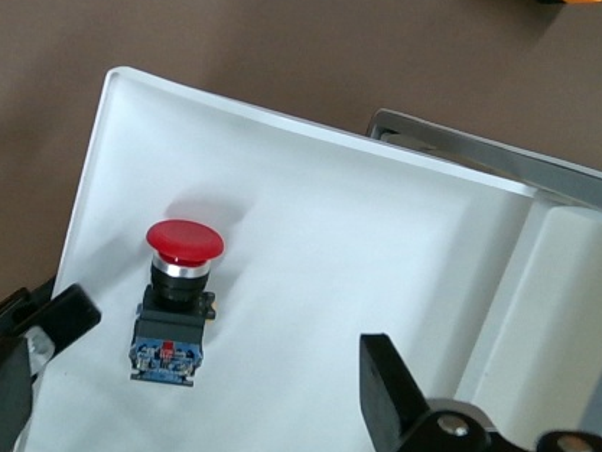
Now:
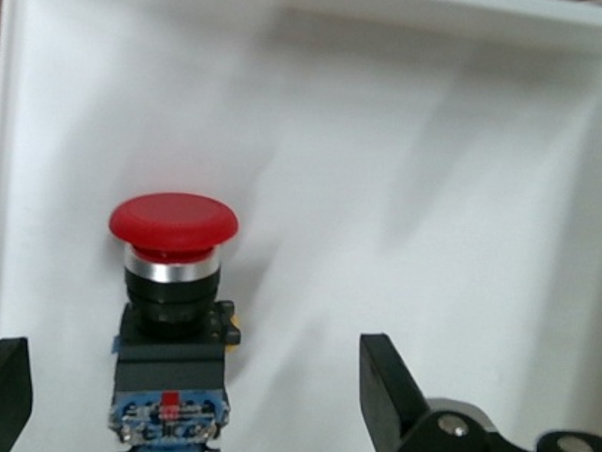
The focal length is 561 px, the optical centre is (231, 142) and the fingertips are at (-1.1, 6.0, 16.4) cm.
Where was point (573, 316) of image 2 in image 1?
[438, 341]
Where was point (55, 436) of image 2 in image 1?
[92, 360]
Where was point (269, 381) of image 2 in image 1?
[231, 347]
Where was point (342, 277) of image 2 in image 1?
[288, 288]
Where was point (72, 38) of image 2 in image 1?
[141, 119]
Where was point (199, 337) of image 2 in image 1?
[190, 312]
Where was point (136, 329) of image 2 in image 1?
[152, 301]
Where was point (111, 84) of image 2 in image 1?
[160, 148]
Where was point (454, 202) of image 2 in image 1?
[367, 251]
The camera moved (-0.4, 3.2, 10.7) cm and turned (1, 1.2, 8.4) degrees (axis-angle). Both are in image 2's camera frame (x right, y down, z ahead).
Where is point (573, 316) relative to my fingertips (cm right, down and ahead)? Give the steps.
Match in image 1: (438, 341)
Lens distortion: small
With the camera's turn undone = (438, 341) rotated by (-1, -1.2, -8.4) degrees = (453, 319)
Parallax in x = 453 - 573 = -120 px
Pixels from centre = 453 - 231 = 222 px
Depth = (focal length * move right - pixels from centre * move ahead) / parallax = (561 * (-0.4) - 222 * 10.7) / (-120) = (-224.4 - 2375.4) / (-120) = -2599.8 / (-120) = 21.7 cm
Right of the camera ~ 13.4 cm
Down from the camera ~ 6.8 cm
Offset = (right, down, depth) - fingertips = (13.4, 6.8, 21.7) - (-1.1, 6.0, 16.4) = (14.5, 0.8, 5.3) cm
Between the fingers? no
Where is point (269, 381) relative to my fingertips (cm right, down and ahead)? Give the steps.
Match in image 1: (231, 347)
Lens distortion: small
With the camera's turn undone = (231, 347) rotated by (-1, -1.2, -8.4) degrees = (250, 357)
Parallax in y = 357 - 381 = -24 px
Pixels from centre = 357 - 142 = 215 px
Depth = (focal length * move down - pixels from centre * move ahead) / parallax = (561 * 3.2 - 215 * 10.7) / (-24) = (1795.2 - 2300.5) / (-24) = -505.3 / (-24) = 21.1 cm
Right of the camera = (x - centre x) * depth / focal length = (269 - 231) * 21.1 / 561 = 1.4 cm
Down from the camera = (y - centre y) * depth / focal length = (381 - 142) * 21.1 / 561 = 9.0 cm
Offset = (right, down, depth) - fingertips = (1.4, 9.0, 21.1) - (-1.1, 6.0, 16.4) = (2.5, 3.0, 4.7) cm
Between the fingers? no
